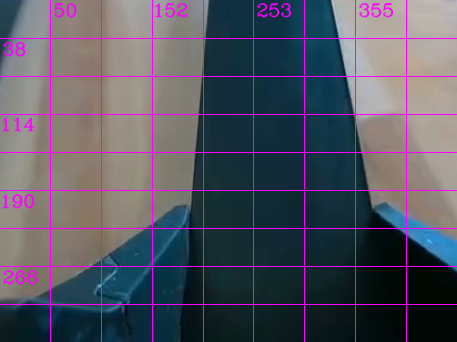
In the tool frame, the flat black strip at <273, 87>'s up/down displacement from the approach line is 4cm up.
